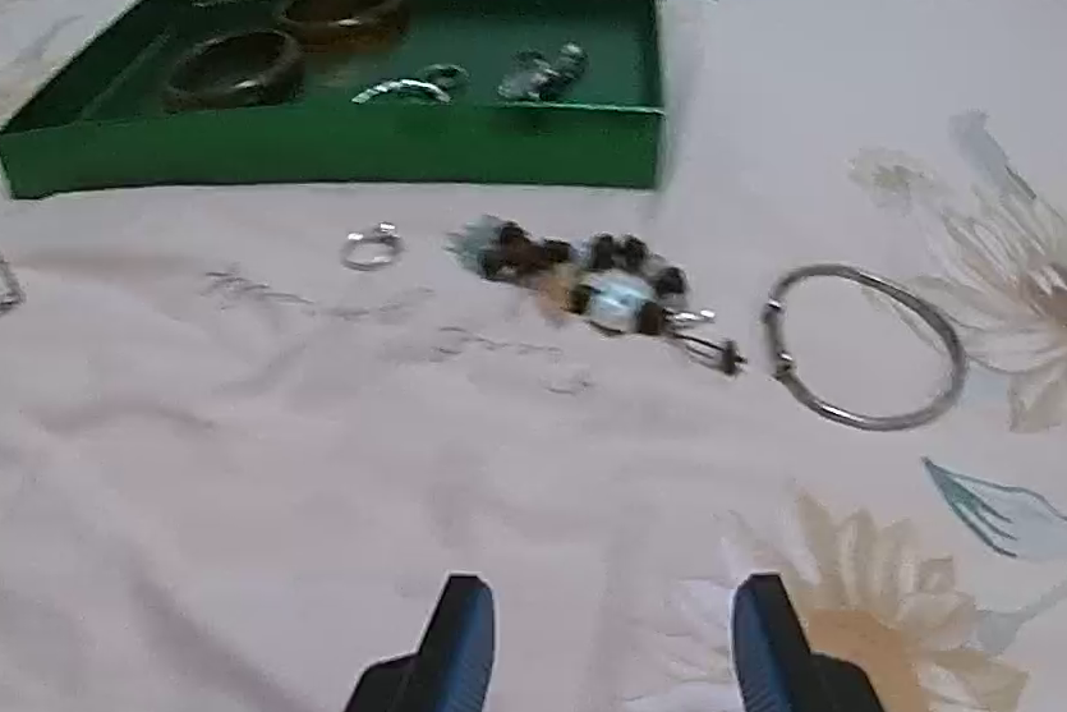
Prompt: At a 40 millimetres opening, is the jewelry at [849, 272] narrow enough for the gripper fingers? Yes or no?
Response: no

Prompt: which way must the jewelry travel sideways to end up centred in the photo?
Response: left

